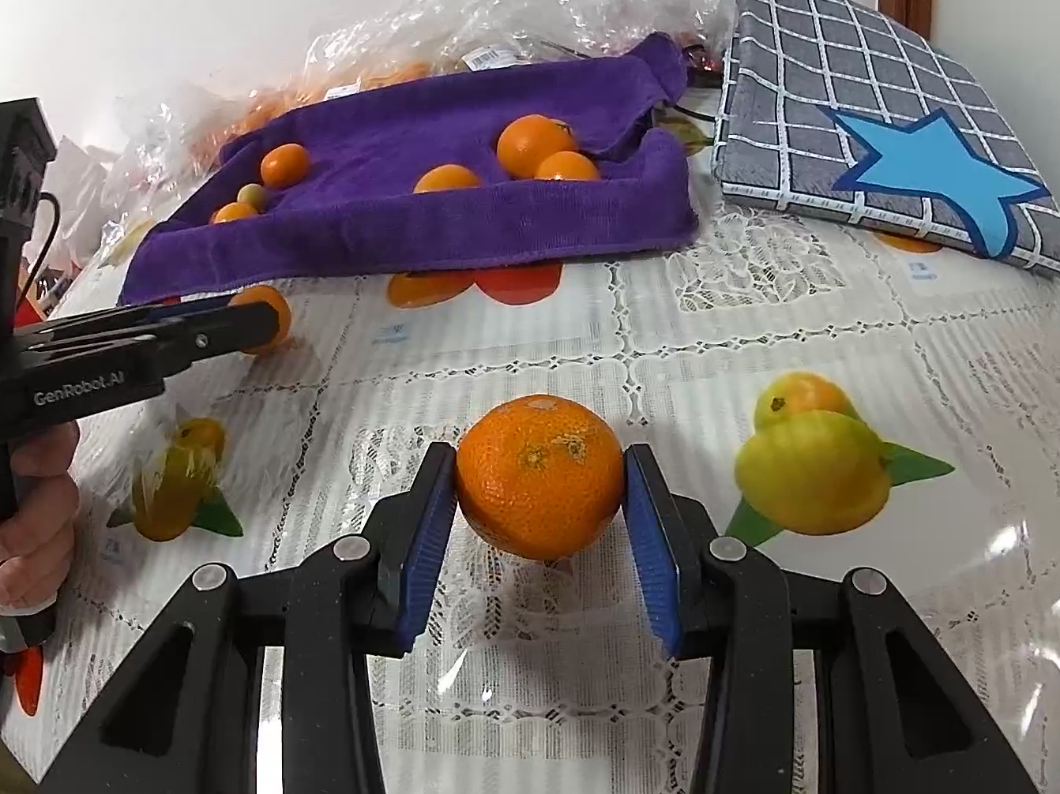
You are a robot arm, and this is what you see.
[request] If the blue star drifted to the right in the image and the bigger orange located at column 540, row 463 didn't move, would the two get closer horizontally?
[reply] no
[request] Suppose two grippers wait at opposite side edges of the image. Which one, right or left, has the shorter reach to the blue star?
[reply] right
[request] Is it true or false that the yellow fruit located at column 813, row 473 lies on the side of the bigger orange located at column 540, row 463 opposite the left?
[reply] true
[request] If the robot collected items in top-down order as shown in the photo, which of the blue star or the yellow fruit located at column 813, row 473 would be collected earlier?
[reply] the blue star
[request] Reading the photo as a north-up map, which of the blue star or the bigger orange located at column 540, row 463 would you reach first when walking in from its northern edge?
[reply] the blue star
